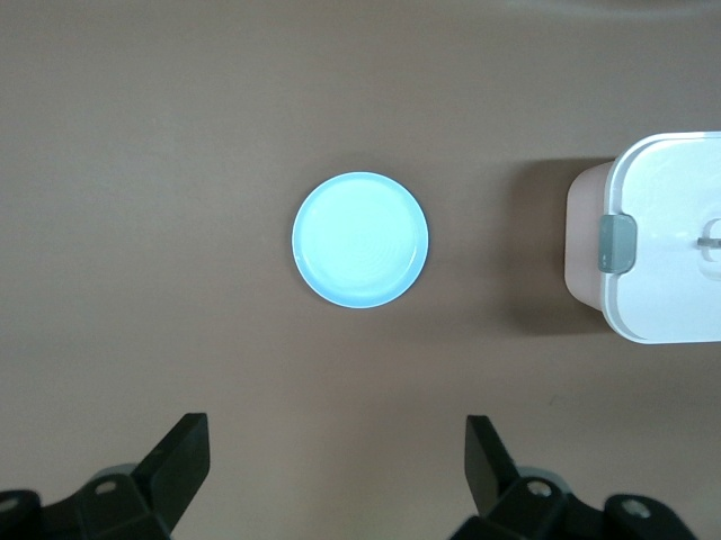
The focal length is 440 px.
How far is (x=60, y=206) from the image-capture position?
58.1 centimetres

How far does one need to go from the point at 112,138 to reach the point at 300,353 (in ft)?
1.26

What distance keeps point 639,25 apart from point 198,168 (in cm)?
63.8

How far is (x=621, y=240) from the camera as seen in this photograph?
477 mm

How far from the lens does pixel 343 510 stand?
2.202 feet

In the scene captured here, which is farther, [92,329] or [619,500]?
[92,329]

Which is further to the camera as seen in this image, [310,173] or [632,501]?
[310,173]

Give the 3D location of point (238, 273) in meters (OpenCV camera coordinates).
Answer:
(-0.175, -0.001, 0.610)

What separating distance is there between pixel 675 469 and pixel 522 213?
1.637 ft

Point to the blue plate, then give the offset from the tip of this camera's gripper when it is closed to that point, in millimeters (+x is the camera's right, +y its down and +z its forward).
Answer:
[361, 239], offset (6, -112, 445)

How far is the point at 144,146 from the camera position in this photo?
578mm

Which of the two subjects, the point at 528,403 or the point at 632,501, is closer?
the point at 632,501

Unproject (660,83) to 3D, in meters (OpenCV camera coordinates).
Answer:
(0.421, -0.272, 0.615)

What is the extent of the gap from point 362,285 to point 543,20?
1.443 feet

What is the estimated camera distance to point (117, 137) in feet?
1.88

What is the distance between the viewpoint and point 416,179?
609 millimetres

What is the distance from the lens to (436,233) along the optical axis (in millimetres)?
621

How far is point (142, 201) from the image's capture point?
587 millimetres
